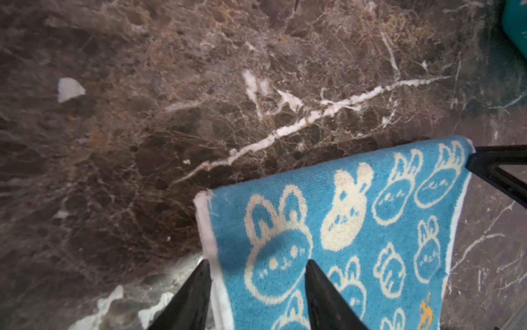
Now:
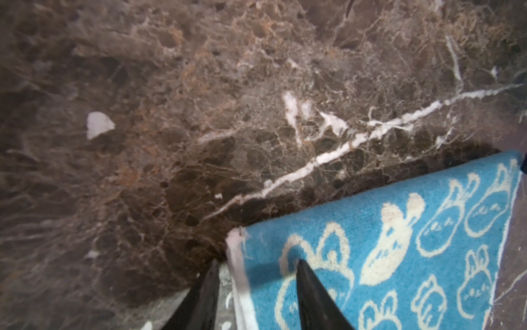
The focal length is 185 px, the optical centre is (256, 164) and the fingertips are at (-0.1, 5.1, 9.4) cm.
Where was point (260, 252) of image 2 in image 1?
[225, 210]
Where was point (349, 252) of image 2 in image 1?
[306, 211]
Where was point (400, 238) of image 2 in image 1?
[356, 205]
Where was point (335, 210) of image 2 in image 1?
[294, 175]
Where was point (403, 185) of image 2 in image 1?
[354, 156]
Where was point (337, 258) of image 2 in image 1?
[297, 217]
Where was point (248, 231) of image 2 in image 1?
[214, 192]
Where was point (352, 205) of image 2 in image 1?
[309, 171]
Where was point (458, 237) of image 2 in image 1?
[409, 208]
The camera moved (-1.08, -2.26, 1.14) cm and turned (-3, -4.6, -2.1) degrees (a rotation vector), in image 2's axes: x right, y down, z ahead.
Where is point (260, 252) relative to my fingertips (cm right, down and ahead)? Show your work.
Match in image 1: (225, 210)
Lens distortion: small
Corrected for the turn = (225, 210) rotated by (3, 4.6, 2.1) degrees = (239, 199)
Parallax in y = 199 - 252 = -53 px
Pixels from centre = 199 - 164 = 35 px
Depth = (focal length * move down - pixels from centre * move ahead) / parallax = (185 * (-2.26) - 35 * 1.14) / (-53) = (-418.1 - 39.9) / (-53) = -458 / (-53) = 8.6 cm
Right of the camera: about 0.2 cm
Down from the camera: about 3.9 cm
Offset = (right, down, depth) - fingertips = (0.2, 3.9, 8.6) - (-0.1, 5.1, 9.4) = (0.3, -1.2, -0.8) cm
Is that point where the fingertips would close? maybe
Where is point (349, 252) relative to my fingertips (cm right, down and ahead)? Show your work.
Match in image 1: (306, 211)
Lens distortion: small
Corrected for the turn = (306, 211) rotated by (3, 4.6, 2.1) degrees = (320, 204)
Parallax in y = 204 - 252 = -48 px
Pixels from centre = 204 - 164 = 40 px
Depth = (focal length * move down - pixels from centre * move ahead) / parallax = (185 * (-2.26) - 40 * 1.14) / (-48) = (-418.1 - 45.6) / (-48) = -463.7 / (-48) = 9.7 cm
Right of the camera: about 4.9 cm
Down from the camera: about 4.3 cm
Offset = (right, down, depth) - fingertips = (4.9, 4.3, 9.7) - (-0.1, 5.1, 9.4) = (5.0, -0.8, 0.3) cm
Is that point where the fingertips would close? no
